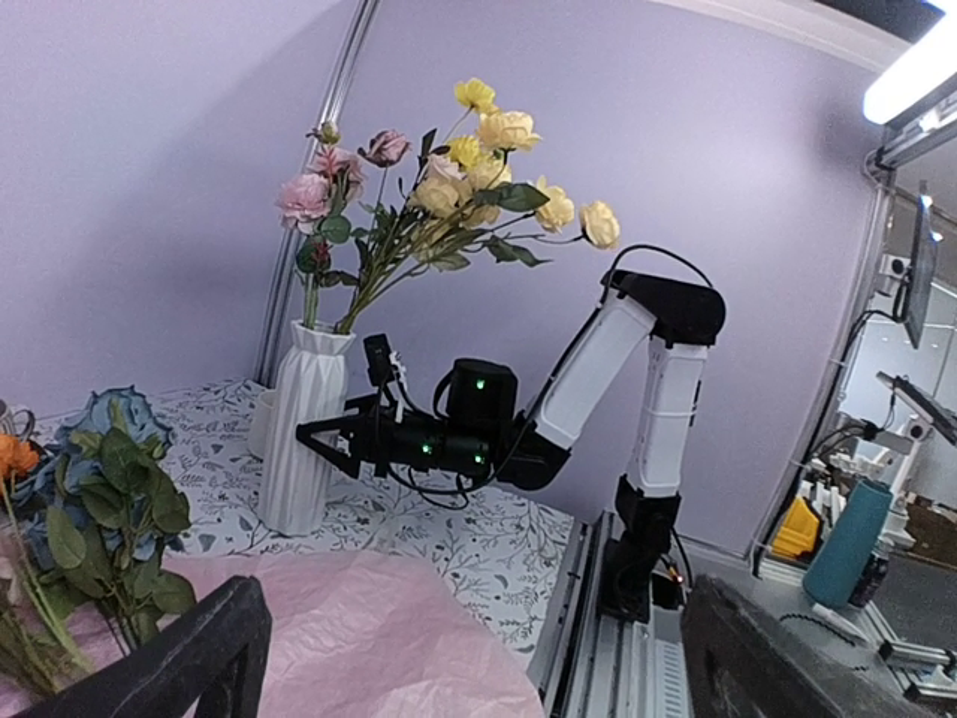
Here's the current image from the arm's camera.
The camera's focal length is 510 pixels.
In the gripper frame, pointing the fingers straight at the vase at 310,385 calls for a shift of 17.0cm to the left and 16.0cm down.
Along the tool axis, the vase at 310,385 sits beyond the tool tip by 37.9cm.
